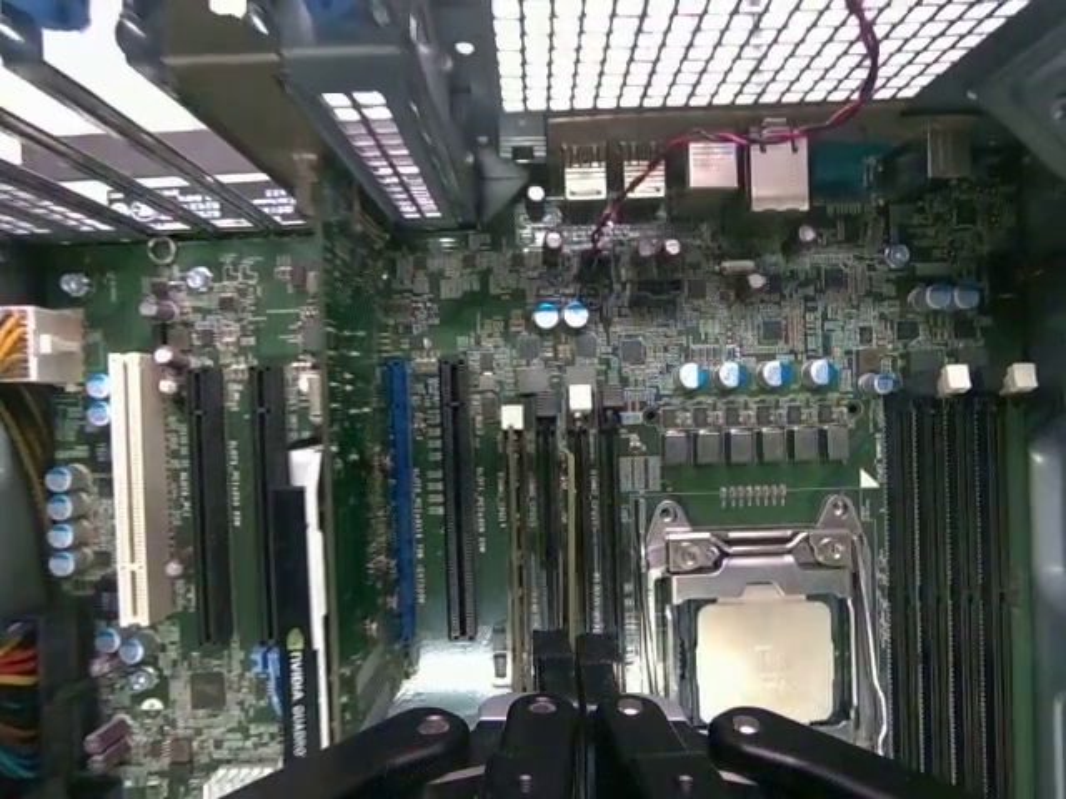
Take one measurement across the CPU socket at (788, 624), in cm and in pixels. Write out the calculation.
Actual size ≈ 7.2 cm
Edges: (650, 628), (873, 622)
Size in the image = √((873 - 650)² + (628 - 622)²) = 223 px
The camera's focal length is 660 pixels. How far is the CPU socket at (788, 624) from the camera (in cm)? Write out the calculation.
Depth = focal length · actual size / size in the image = 660 · 7.2 / 223 = 21.3 cm
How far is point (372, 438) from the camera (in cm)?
17.9
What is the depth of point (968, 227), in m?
0.214
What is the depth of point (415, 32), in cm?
11.0
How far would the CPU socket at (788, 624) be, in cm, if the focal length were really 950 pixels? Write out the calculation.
Depth = focal length · actual size / size in the image = 950 · 7.2 / 223 = 30.7 cm
